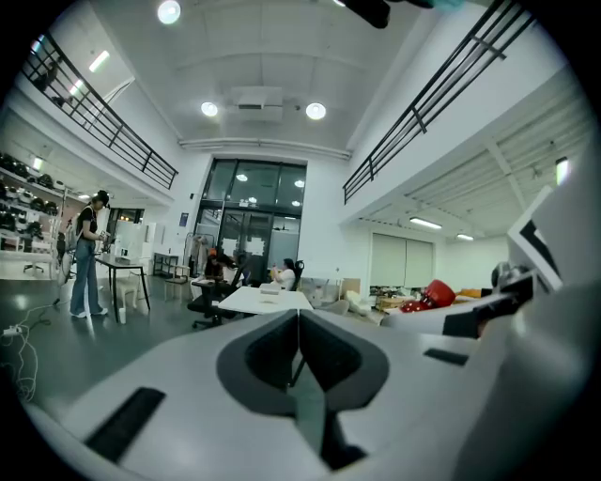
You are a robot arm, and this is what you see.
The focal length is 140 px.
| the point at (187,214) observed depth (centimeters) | 379.3 |
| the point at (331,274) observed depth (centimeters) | 387.1 |
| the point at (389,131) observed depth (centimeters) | 206.7 |
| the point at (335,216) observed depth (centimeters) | 432.8 |
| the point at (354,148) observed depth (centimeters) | 402.6 |
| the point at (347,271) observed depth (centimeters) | 414.9 |
